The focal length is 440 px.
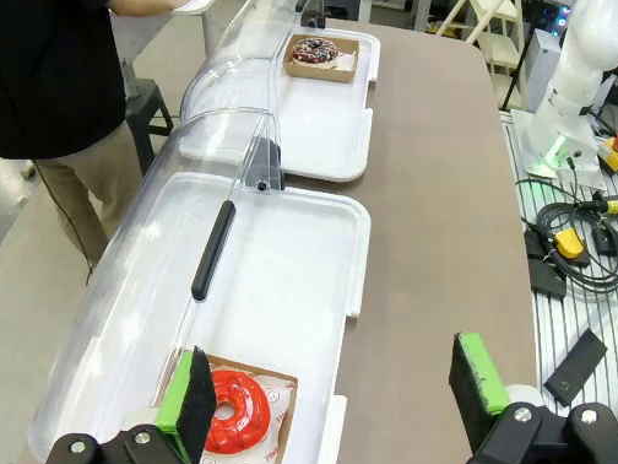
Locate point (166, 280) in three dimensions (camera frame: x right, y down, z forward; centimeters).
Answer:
(-17.8, 6.1, 53.6)

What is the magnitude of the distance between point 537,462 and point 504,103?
2.176 m

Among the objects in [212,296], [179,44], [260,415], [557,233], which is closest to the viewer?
[260,415]

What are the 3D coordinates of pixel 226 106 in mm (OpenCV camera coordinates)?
(-103, -157, 534)

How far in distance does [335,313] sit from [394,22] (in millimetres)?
2681

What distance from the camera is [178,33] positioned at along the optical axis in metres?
2.556

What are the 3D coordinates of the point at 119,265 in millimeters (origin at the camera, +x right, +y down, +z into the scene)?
(-237, 43, 524)

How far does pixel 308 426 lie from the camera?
17.76 inches

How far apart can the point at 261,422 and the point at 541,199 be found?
2.514ft

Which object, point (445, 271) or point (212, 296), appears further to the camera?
point (445, 271)

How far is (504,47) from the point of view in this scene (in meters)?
1.927

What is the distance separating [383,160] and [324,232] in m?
0.184

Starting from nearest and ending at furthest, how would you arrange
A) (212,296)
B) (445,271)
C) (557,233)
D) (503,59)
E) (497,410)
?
1. (497,410)
2. (212,296)
3. (445,271)
4. (557,233)
5. (503,59)

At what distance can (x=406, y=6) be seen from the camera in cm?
280.5

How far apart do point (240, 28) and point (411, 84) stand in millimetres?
369

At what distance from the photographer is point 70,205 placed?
1085 millimetres

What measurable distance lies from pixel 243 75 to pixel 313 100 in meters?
0.246

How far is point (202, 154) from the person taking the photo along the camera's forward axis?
18.52 inches

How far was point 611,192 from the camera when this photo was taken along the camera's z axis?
35.55 inches

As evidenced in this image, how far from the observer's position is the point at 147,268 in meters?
0.542

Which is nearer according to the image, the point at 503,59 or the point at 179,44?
the point at 503,59

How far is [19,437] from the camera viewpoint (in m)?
1.157

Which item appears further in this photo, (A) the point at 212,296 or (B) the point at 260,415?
(A) the point at 212,296
